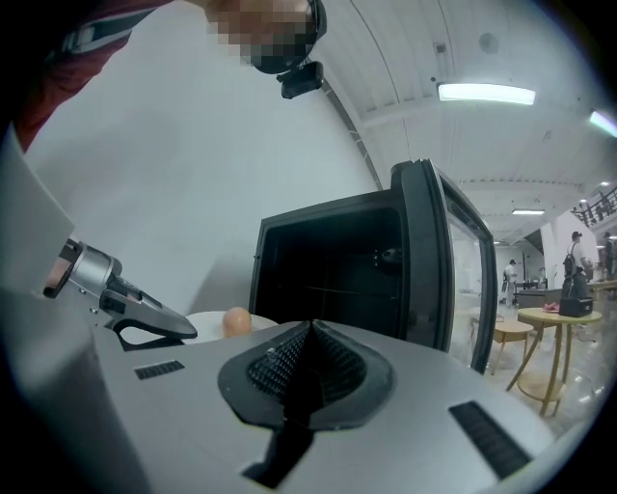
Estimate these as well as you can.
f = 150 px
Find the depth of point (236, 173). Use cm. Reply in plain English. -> Relative to the camera, point (236, 173) sits at a depth of 60.1 cm.
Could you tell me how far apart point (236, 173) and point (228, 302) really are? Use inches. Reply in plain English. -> The distance from point (236, 173) to point (228, 302) is 22.4 in.
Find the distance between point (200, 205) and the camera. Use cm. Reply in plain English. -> The distance between the lens and point (200, 205) is 46.1 cm.
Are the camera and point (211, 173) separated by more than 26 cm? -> yes
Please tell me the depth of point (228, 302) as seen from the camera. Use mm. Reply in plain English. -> Looking through the camera, point (228, 302) is about 496 mm away.
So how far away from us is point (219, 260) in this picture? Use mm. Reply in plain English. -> From the lens, point (219, 260) is about 501 mm away.
